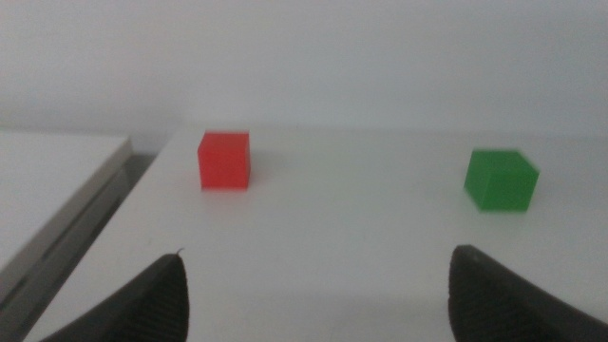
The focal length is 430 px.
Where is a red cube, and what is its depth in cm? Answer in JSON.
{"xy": [224, 166], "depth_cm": 47.7}
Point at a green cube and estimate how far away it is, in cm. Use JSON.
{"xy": [501, 174], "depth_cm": 44.5}
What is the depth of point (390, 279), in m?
0.371
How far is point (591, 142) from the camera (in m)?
0.638
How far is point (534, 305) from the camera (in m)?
0.084
